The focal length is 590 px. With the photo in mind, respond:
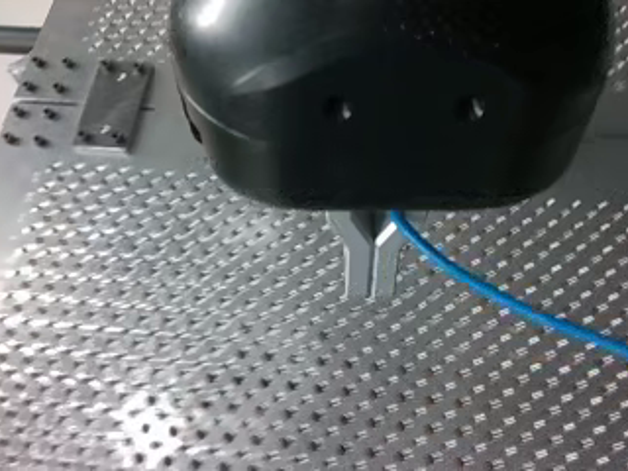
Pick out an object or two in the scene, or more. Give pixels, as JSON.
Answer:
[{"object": "cable", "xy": [532, 314]}]

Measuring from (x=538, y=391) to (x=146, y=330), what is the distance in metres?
0.29

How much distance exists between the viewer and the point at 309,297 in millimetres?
457

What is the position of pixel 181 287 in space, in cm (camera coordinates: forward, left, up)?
(46.8, 10.4, -4.1)

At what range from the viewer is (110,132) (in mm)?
536

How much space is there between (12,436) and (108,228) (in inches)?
6.72

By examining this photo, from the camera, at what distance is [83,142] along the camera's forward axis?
1.750 ft

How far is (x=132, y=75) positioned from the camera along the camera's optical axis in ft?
1.86

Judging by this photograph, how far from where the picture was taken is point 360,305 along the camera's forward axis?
17.75 inches

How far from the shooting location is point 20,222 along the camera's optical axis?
1.656 feet

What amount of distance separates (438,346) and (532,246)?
113mm

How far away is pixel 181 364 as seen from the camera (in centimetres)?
44.0

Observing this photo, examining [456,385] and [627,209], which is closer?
[456,385]

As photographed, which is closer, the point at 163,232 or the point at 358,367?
the point at 358,367

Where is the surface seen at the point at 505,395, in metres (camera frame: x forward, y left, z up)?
(0.414, -0.134, -0.112)

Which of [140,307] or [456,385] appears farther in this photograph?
[140,307]

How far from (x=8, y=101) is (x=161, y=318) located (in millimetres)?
313

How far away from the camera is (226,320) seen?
0.45 metres
